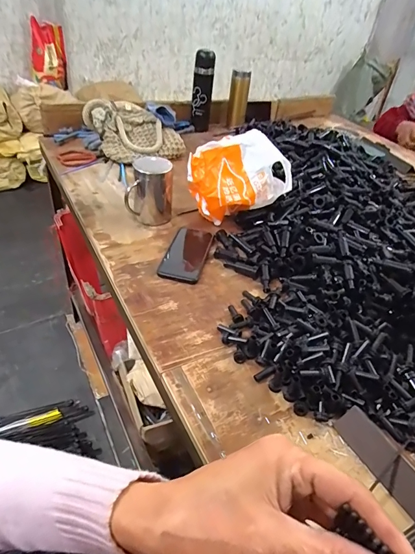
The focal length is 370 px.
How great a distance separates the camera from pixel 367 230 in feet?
2.377

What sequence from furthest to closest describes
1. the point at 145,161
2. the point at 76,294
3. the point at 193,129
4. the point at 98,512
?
the point at 76,294 > the point at 193,129 > the point at 145,161 > the point at 98,512

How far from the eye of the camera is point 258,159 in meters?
0.729

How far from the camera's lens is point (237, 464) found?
0.687 feet

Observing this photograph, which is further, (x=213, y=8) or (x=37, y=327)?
(x=213, y=8)

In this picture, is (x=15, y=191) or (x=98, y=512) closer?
(x=98, y=512)

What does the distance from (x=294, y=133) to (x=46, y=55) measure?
6.074ft

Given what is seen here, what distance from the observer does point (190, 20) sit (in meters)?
2.382

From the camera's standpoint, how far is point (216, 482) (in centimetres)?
20.4

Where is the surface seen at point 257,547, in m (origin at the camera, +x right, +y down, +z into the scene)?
(0.024, 0.130, 0.177)

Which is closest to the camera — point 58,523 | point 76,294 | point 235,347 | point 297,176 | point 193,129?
point 58,523

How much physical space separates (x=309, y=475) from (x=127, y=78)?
2.732 m

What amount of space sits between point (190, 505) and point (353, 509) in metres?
0.085

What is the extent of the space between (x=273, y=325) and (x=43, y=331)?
3.719 ft

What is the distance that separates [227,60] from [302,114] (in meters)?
1.442

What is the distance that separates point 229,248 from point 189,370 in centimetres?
28.1

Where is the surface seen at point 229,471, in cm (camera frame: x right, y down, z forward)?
(1.3, 10.9, 20.7)

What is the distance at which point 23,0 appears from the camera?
216.0 cm

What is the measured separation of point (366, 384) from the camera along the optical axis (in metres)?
0.495

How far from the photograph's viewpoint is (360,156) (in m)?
1.001

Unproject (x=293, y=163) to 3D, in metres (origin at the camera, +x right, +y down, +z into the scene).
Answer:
(0.217, -0.287, 0.934)

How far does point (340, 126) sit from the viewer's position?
4.578 feet

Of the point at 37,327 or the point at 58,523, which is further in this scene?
the point at 37,327
